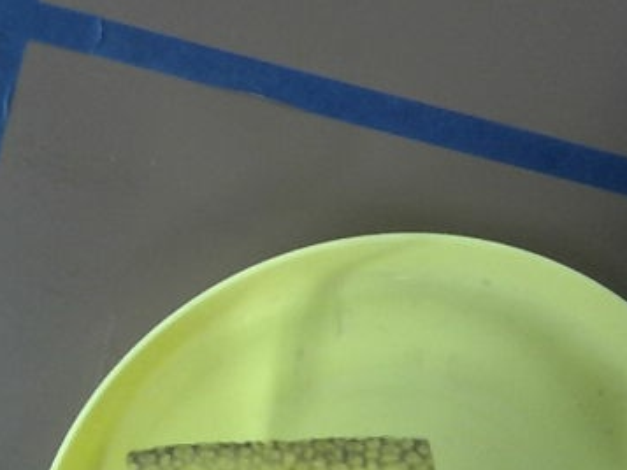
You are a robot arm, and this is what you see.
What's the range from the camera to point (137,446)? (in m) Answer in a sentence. The estimated depth of point (137,446) from the camera is 0.203 m.
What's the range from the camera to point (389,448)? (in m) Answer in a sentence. The estimated depth of point (389,448) from the camera is 0.159 m.
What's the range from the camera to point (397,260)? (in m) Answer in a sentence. The estimated depth of point (397,260) from the camera is 0.208 m.
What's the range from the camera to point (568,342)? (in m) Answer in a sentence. The estimated depth of point (568,342) from the camera is 0.217 m.
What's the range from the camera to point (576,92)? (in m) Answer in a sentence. The estimated depth of point (576,92) from the camera is 0.226 m.
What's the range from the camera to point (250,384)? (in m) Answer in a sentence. The estimated depth of point (250,384) from the camera is 0.209 m.
